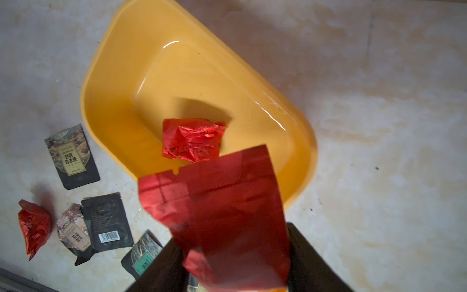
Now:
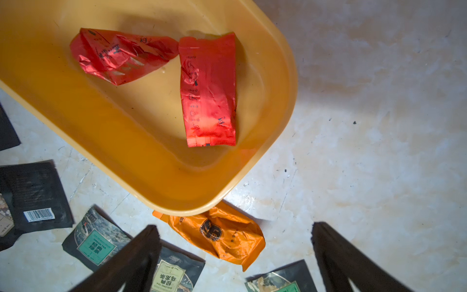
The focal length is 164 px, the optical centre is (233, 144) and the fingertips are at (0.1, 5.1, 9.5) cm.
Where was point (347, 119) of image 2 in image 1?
[369, 165]
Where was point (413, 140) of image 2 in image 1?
[441, 185]
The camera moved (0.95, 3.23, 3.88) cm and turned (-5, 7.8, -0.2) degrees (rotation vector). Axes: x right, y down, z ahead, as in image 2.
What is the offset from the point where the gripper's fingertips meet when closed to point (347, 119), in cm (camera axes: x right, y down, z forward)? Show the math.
Same point in image 1: (369, 165)
Lens distortion: small, but non-square pixels can throw off triangulation
Depth ≈ 18.5 cm
Right of the camera = (x - centre x) * depth / focal length = (347 - 233) * 18.5 / 164 = 12.9 cm
Down from the camera = (y - centre y) * depth / focal length = (119 - 144) * 18.5 / 164 = -2.8 cm
From the fingertips = (right, down, depth) - fingertips = (12.9, -2.8, 18.5) - (0.1, 5.1, 9.5) = (12.8, -7.9, 9.0) cm
Would the fingertips close on that exact spot? no
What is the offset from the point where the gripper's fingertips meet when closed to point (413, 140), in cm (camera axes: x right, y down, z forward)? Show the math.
Same point in image 1: (441, 185)
Lens distortion: small, but non-square pixels can throw off triangulation
Depth ≈ 18.7 cm
Right of the camera = (x - centre x) * depth / focal length = (413 - 233) * 18.7 / 164 = 20.5 cm
Down from the camera = (y - centre y) * depth / focal length = (140 - 144) * 18.7 / 164 = -0.5 cm
From the fingertips = (right, down, depth) - fingertips = (20.5, -0.5, 18.7) - (0.1, 5.1, 9.5) = (20.4, -5.6, 9.2) cm
Would the fingertips close on that exact spot? no
